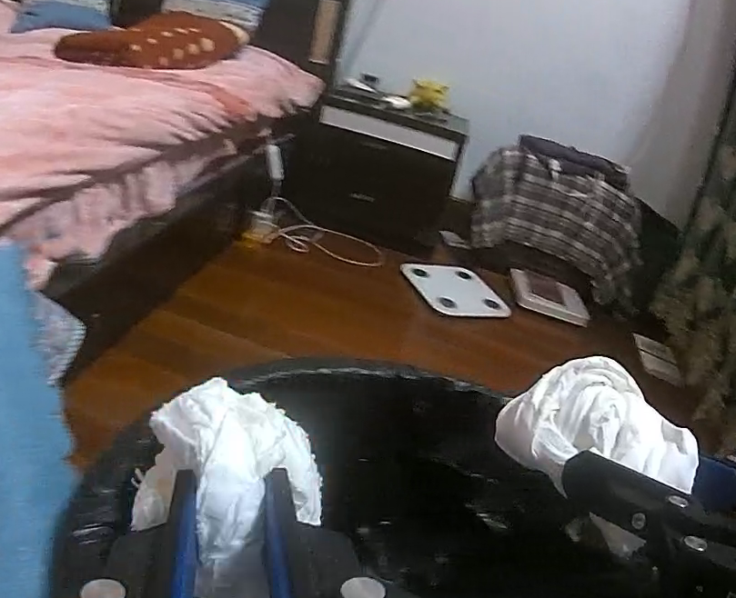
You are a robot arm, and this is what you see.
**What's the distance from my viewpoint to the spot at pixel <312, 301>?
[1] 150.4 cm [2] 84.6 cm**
1

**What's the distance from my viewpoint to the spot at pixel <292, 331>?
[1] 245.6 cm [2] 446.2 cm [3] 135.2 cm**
3

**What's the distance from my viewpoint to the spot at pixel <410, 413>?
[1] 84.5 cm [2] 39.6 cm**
2

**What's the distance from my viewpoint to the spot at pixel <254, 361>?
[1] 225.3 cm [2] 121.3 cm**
2

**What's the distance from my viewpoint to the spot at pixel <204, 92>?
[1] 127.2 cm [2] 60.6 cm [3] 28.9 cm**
1

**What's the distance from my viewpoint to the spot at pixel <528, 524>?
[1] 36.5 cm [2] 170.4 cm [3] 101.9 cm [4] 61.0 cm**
1

